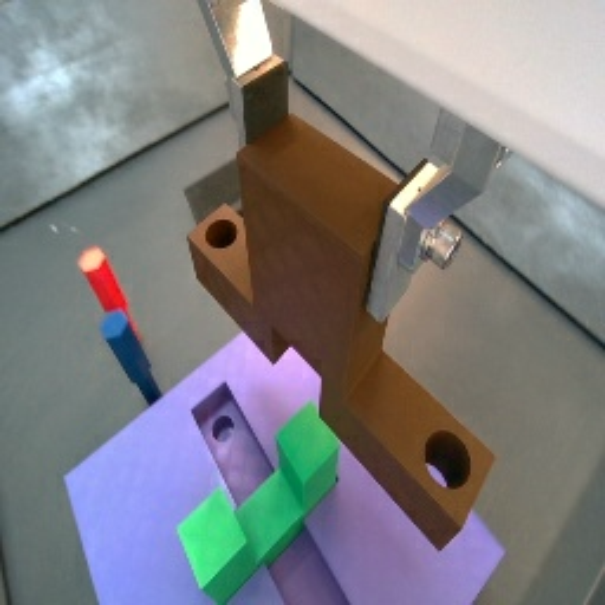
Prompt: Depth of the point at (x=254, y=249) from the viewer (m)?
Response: 0.175 metres

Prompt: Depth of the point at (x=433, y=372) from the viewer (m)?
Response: 0.373 metres

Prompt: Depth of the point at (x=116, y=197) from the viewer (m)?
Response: 0.526 metres

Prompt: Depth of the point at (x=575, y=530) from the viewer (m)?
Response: 0.300 metres

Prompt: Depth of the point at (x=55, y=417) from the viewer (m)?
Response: 0.368 metres

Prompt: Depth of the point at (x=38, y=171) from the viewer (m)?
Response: 0.513 metres

